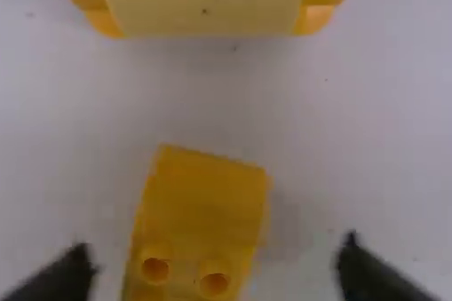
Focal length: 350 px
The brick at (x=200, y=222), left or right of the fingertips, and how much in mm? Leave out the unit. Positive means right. -2
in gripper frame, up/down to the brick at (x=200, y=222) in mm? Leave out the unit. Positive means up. 15
